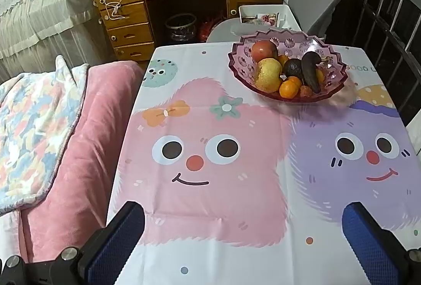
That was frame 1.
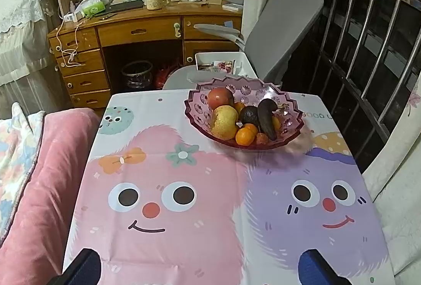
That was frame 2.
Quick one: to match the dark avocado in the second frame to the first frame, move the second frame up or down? up
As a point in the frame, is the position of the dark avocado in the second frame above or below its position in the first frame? below
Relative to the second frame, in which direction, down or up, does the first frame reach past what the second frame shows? down
